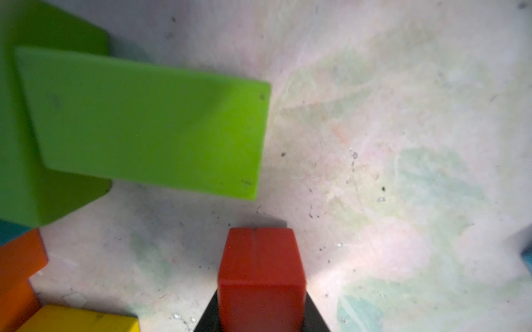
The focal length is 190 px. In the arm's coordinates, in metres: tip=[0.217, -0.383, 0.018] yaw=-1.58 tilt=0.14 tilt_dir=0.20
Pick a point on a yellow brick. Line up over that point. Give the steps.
Yellow brick: at (56, 318)
Spot straight below the gripper: (262, 275)
Offset right in the image ≈ -0.117 m
Offset up in the image ≈ -0.029 m
Image right, in the arm's axes = (cos(yaw), sin(yaw)) = (cos(-1.58), sin(-1.58)) = (-0.009, -1.000)
Image up, in the arm's axes = (-sin(yaw), cos(yaw)) = (1.000, -0.009)
Move = offset right · image right + offset up · image up = -0.117 · (-0.009, -1.000) + (-0.029) · (1.000, -0.009) = (-0.028, 0.117) m
Goal = tip + move = (0.217, -0.383) + (-0.028, 0.117) = (0.189, -0.266) m
Distance to move = √((-0.028)² + 0.117²) = 0.120 m
Already lined up (within 0.02 m)? 0.120 ≥ 0.02, so no
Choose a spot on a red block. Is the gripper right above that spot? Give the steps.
Red block: at (272, 310)
Spot straight below the gripper: (262, 275)
Offset right in the image ≈ 0.004 m
Offset up in the image ≈ 0.016 m (measured parallel to the ground, though from here the point appears below the landing spot)
Image right, in the arm's axes = (cos(yaw), sin(yaw)) = (cos(-1.58), sin(-1.58)) = (-0.009, -1.000)
Image up, in the arm's axes = (-sin(yaw), cos(yaw)) = (1.000, -0.009)
Move = offset right · image right + offset up · image up = 0.004 · (-0.009, -1.000) + 0.016 · (1.000, -0.009) = (0.016, -0.004) m
Goal = tip + move = (0.217, -0.383) + (0.016, -0.004) = (0.233, -0.387) m
Distance to move = √(0.016² + (-0.004)²) = 0.016 m
Lined up (within 0.02 m)? 0.016 < 0.02, so yes
